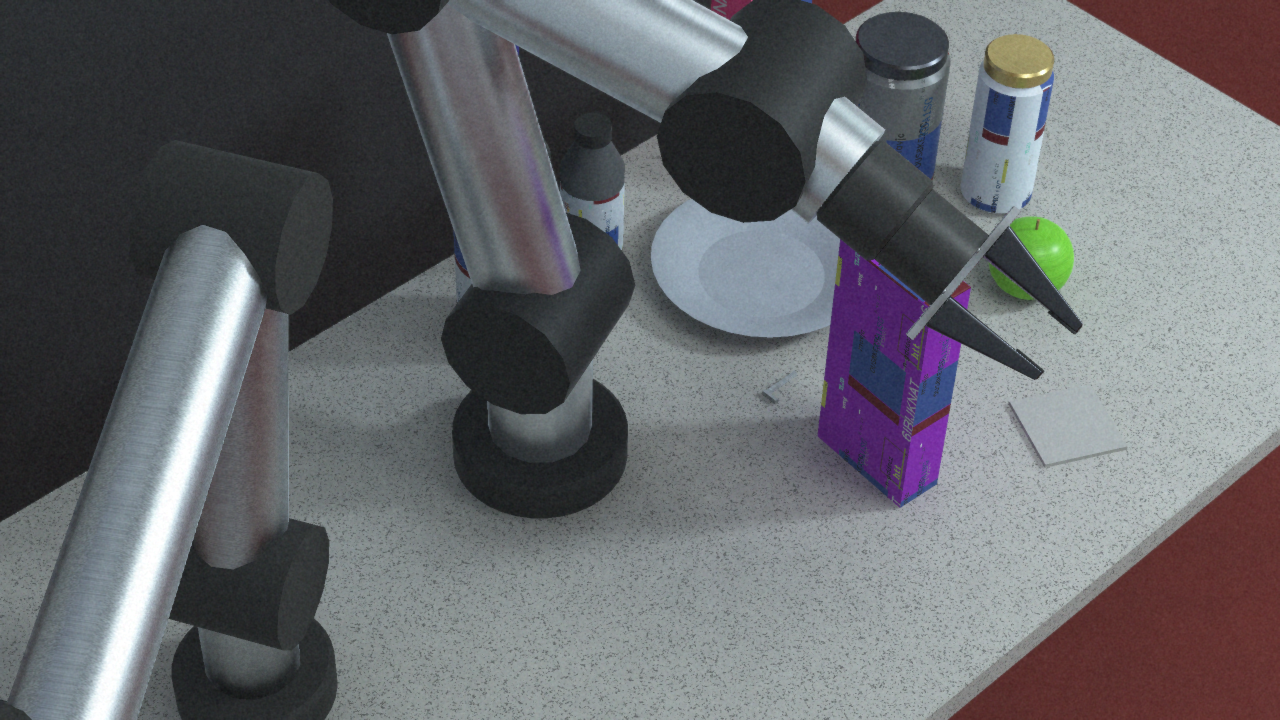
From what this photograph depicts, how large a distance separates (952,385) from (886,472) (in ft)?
0.315

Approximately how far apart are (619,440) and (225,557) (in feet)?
1.234

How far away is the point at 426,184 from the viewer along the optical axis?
2.435 m

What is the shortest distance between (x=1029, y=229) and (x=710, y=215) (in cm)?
27.0

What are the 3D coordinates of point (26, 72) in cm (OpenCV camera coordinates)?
(-51.3, -24.0, 197.2)

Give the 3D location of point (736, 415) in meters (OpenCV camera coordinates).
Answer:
(0.076, 0.044, 1.858)

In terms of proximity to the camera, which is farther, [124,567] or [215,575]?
[215,575]

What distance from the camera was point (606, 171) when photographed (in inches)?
74.45

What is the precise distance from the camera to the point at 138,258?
139.2 centimetres

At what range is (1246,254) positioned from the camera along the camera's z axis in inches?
78.90

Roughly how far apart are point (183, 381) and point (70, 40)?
768 mm

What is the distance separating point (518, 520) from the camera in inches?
69.95

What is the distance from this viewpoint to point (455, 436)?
1790 mm

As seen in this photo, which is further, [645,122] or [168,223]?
[645,122]

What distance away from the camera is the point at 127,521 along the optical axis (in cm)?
125.3

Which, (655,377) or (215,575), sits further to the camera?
(655,377)

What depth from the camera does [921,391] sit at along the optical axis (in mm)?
1705
